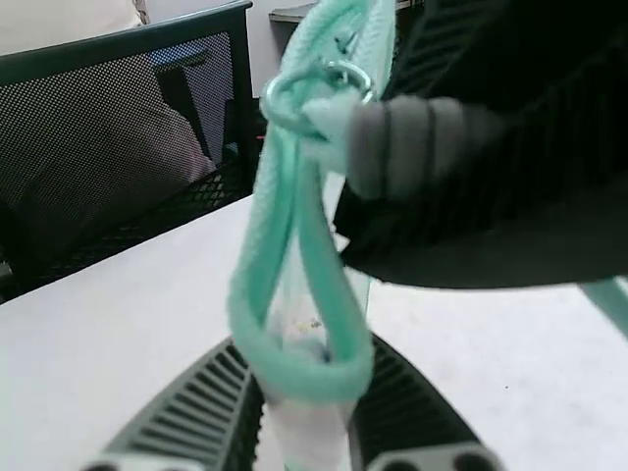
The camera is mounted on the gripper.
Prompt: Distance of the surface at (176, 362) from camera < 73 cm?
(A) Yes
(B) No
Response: (A)

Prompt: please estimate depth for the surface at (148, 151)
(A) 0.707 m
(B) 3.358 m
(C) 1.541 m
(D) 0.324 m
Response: (A)

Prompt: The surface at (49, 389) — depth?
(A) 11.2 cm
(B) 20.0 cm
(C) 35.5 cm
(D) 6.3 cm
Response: (C)

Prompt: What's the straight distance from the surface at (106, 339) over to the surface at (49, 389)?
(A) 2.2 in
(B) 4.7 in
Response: (A)

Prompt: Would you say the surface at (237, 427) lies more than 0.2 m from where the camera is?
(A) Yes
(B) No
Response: (B)

